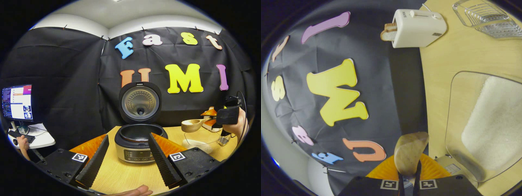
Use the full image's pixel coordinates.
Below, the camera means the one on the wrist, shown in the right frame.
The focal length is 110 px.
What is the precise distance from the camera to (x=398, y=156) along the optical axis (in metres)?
0.08

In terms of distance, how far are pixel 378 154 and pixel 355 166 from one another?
1.019ft

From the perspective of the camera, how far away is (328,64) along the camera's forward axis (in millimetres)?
434

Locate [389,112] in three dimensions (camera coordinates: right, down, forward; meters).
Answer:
(-0.011, 0.086, 0.576)

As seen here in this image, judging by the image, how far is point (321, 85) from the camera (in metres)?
0.47

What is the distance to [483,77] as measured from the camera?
0.20m

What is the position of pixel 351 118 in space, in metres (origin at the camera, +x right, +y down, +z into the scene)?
(-0.233, 0.123, 0.565)

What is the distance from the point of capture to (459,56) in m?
0.28

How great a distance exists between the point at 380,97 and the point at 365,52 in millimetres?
271

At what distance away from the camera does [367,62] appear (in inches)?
18.52

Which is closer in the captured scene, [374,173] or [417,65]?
[374,173]

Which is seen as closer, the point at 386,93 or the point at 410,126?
the point at 386,93

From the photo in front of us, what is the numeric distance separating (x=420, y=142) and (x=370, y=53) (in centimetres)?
48.6

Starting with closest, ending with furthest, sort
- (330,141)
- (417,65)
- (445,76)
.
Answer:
(445,76)
(417,65)
(330,141)

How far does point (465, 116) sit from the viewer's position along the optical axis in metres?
0.29

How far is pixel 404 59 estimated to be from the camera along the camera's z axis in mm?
508

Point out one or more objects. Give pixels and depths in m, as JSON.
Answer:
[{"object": "wooden spoon", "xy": [411, 151], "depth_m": 0.083}]

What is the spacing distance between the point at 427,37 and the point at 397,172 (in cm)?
45.1
